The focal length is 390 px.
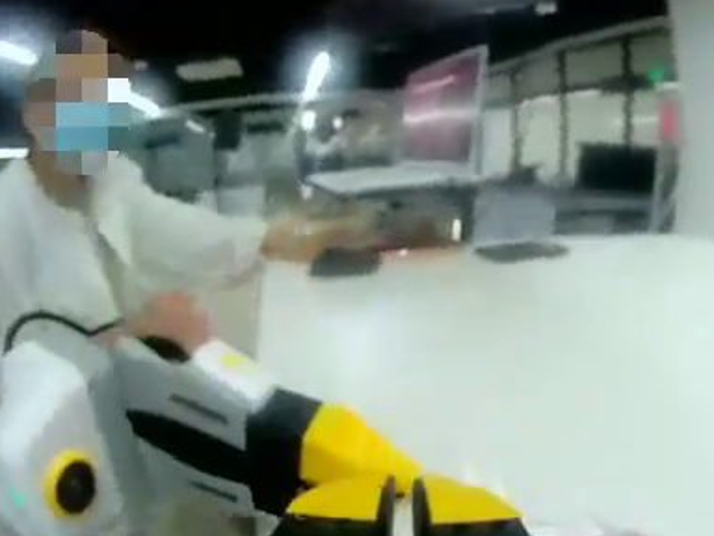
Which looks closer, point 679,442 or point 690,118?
point 679,442

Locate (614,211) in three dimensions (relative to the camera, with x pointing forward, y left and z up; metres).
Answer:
(2.148, -1.655, 0.399)

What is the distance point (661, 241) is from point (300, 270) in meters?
0.932

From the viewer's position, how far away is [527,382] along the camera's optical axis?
0.862 feet

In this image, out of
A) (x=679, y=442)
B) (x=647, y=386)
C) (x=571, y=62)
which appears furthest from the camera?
(x=571, y=62)

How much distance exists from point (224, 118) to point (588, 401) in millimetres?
4404

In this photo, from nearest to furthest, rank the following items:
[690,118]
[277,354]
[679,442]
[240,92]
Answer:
[679,442]
[277,354]
[690,118]
[240,92]

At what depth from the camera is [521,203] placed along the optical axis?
89.45 inches

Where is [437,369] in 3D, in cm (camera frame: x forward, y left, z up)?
(29.2, -6.2, -7.8)

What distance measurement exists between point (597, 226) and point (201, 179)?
144.25 inches

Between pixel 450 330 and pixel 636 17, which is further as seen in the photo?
pixel 636 17

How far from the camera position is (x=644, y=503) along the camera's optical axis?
0.436 ft

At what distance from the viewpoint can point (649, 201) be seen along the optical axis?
2186mm

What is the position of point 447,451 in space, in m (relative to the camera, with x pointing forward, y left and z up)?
(0.201, -0.050, -0.103)

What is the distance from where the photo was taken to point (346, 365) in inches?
11.95

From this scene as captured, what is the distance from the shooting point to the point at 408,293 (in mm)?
469

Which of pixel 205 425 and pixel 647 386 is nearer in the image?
pixel 205 425

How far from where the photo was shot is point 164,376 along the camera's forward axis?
10.1 centimetres

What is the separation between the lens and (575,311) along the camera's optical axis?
386mm

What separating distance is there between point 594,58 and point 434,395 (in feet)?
14.249

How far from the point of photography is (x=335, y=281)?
1.728ft

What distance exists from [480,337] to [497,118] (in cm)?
472.1

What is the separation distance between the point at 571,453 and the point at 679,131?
284.7 centimetres
